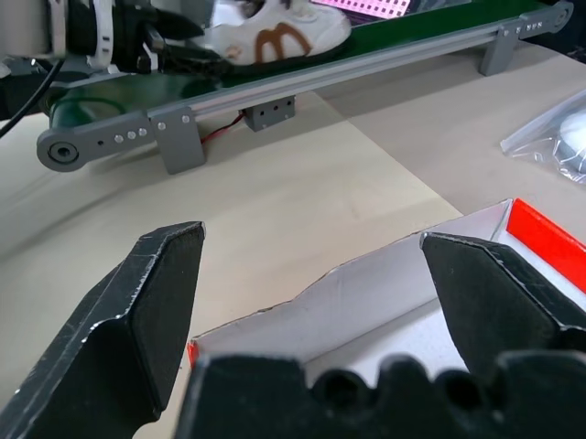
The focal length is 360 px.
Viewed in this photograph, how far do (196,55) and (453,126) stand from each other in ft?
0.949

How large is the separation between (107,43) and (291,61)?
176mm

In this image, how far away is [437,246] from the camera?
9.8 centimetres

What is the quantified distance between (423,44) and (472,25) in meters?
0.088

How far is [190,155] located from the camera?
36.3cm

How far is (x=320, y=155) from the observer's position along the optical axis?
15.11 inches

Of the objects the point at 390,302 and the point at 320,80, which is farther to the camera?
the point at 320,80

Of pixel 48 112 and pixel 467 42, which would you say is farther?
pixel 467 42

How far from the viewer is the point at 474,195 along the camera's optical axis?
1.098 feet

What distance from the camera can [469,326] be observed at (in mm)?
82

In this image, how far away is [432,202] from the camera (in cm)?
32.8

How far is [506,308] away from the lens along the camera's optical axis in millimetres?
70

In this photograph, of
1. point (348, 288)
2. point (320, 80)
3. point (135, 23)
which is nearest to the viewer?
point (348, 288)

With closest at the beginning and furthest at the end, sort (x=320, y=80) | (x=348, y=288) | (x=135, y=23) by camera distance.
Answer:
(x=348, y=288), (x=135, y=23), (x=320, y=80)

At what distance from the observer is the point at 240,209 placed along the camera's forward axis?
329 mm

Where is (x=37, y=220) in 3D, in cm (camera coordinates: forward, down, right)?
(33.0, 0.2, -23.4)

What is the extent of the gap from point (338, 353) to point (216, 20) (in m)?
0.318

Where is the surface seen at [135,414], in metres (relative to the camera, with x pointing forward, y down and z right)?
(0.066, 0.036, -0.029)

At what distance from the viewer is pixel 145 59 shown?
32.0cm

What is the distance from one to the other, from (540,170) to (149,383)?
0.406 meters

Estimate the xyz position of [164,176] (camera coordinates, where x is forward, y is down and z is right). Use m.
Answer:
(0.365, -0.043, -0.128)

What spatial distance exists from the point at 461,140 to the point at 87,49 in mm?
376

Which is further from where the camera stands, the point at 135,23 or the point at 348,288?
the point at 135,23
